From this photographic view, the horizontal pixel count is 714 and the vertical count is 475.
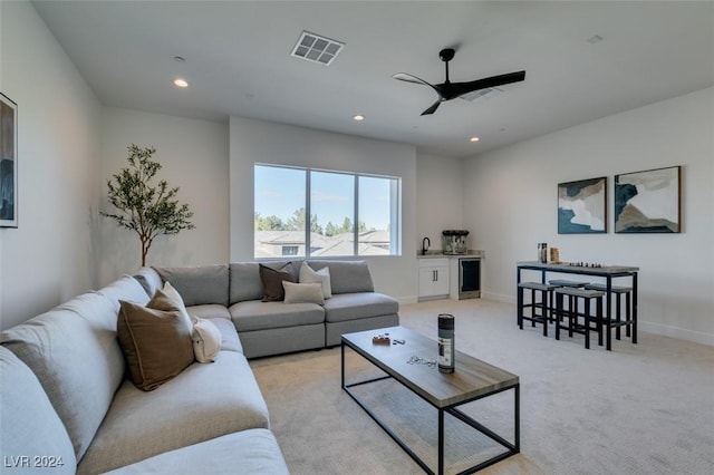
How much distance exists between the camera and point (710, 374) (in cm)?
273

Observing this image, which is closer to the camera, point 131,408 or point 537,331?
point 131,408

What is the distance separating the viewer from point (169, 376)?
1.62 meters

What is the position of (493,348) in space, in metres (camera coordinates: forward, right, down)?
(3.40, 1.46, 1.19)

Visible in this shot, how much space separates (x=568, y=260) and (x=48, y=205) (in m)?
6.27

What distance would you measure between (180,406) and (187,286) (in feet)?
7.22

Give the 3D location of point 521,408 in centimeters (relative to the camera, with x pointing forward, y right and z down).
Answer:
(220, 114, 118)

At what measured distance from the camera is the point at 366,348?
2.26 metres

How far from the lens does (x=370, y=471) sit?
1.62 m

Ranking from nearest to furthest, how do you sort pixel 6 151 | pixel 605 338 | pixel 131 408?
1. pixel 131 408
2. pixel 6 151
3. pixel 605 338

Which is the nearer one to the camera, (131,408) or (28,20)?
(131,408)

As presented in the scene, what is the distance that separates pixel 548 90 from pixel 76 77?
5008 mm

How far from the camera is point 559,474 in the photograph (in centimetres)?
159

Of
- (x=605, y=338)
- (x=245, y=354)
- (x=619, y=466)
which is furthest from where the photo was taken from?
(x=605, y=338)

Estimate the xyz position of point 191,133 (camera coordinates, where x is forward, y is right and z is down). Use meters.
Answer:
(4.64, -2.42, -1.52)

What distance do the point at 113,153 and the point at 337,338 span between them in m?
3.84

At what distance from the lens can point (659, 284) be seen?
3896 mm

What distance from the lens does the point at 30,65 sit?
2332mm

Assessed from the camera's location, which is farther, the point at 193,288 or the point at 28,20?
the point at 193,288

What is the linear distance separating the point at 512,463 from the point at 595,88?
386cm

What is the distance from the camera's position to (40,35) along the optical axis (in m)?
2.46

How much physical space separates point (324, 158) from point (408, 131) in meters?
1.41

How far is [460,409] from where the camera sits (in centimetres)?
217
